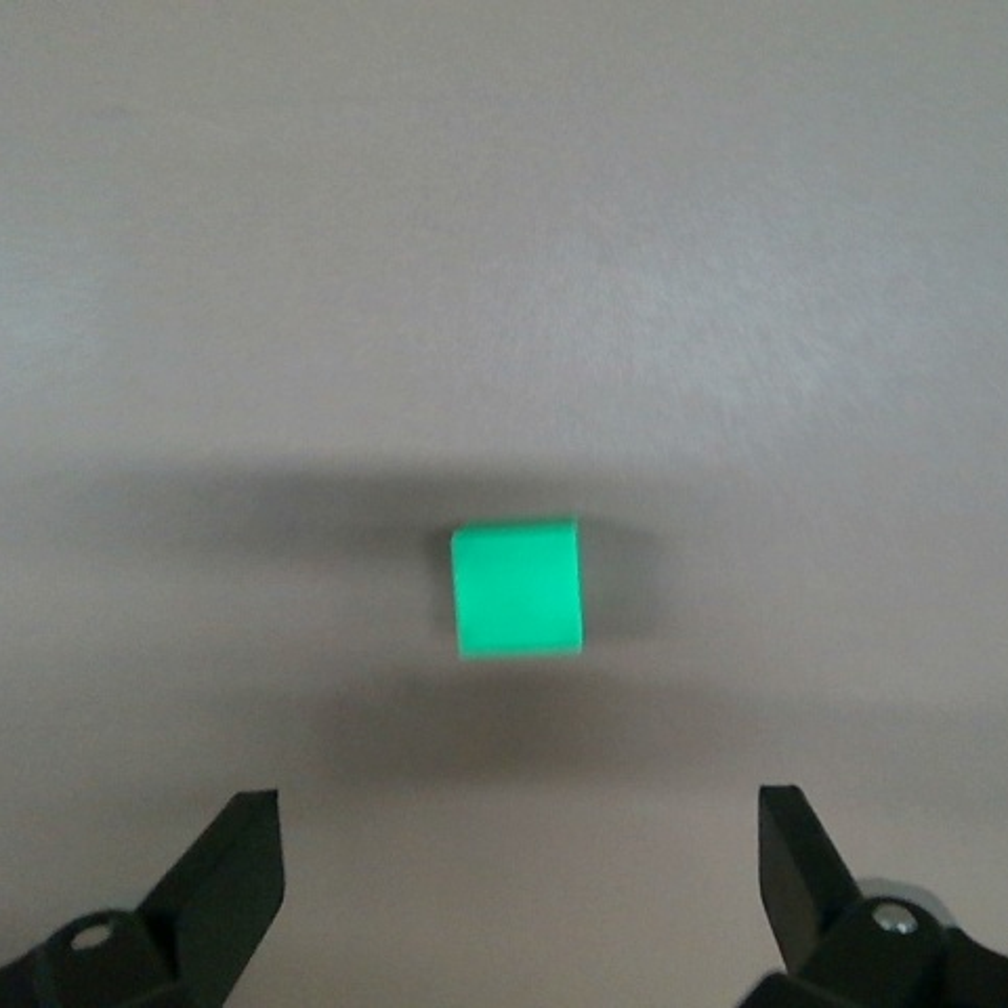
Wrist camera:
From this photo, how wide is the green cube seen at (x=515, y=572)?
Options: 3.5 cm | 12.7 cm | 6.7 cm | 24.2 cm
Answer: 3.5 cm
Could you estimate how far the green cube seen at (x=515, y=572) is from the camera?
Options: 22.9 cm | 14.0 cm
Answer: 22.9 cm
